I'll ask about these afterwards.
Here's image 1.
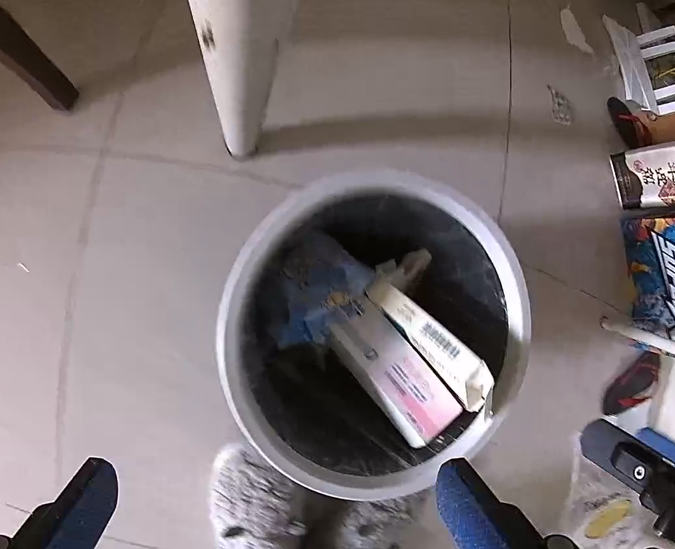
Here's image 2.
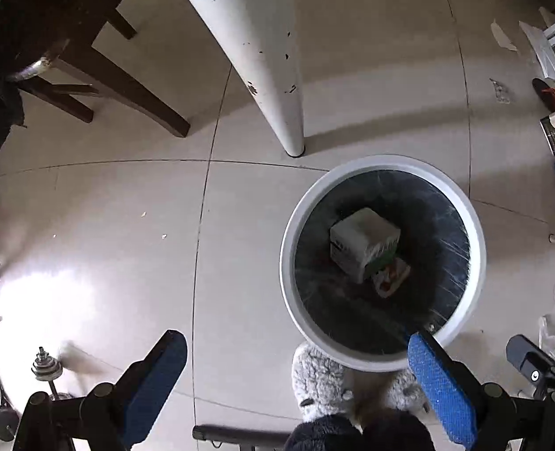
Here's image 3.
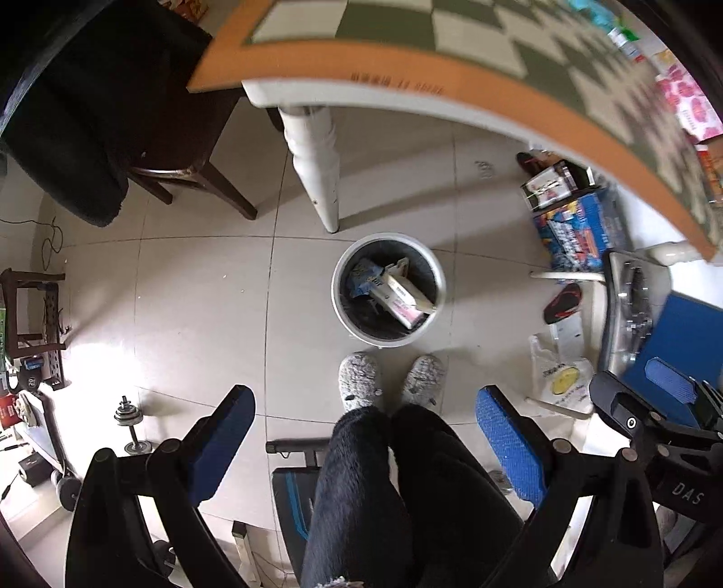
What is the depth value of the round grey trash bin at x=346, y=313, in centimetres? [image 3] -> Somewhere near 59.5 cm.
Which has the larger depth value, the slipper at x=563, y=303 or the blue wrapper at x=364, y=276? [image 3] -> Probably the slipper.
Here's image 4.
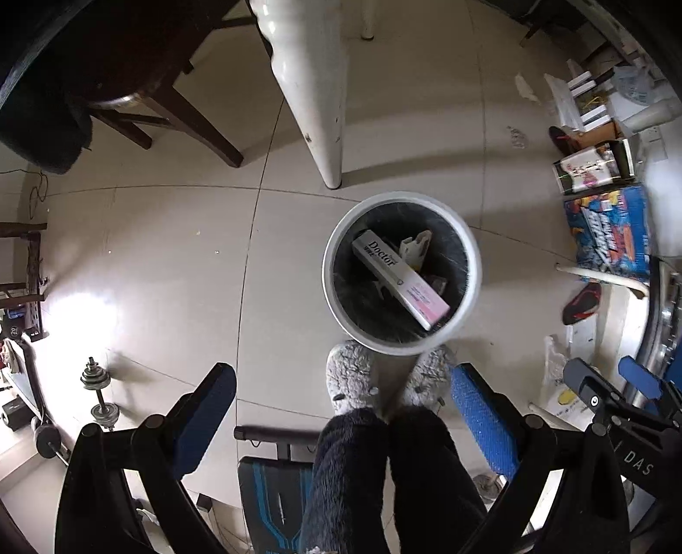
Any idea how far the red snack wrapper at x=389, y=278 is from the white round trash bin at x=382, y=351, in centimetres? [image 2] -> Somewhere around 16.6 cm.
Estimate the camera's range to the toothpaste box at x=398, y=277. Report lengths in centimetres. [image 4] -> Estimated at 42.5 cm.
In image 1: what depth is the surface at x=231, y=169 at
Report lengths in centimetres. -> Estimated at 50.3 cm.
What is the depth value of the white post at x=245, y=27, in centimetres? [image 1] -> Approximately 18.8 cm.
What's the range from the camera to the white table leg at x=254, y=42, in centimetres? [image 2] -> It's 16.5 cm away.
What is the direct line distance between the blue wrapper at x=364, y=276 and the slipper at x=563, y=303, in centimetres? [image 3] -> 78.9 cm or so.
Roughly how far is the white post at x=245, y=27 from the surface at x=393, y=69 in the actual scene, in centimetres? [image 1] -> approx 43.3 cm
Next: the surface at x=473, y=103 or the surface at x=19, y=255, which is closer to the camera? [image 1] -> That would be the surface at x=19, y=255.
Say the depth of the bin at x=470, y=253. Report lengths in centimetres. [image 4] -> 37.7 cm from the camera.
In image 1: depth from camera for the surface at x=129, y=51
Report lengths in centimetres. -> About 46.7 cm.
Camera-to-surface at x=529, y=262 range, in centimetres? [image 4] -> Depth: 62.6 cm.
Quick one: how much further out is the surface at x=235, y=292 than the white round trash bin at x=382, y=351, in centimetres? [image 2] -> Looks like 27.2 cm.
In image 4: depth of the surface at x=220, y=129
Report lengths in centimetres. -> 62.5 cm.
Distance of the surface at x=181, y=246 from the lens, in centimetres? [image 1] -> Looks like 48.7 cm.
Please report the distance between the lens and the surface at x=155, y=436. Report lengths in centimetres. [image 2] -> The surface at x=155, y=436 sits about 58.7 cm away.
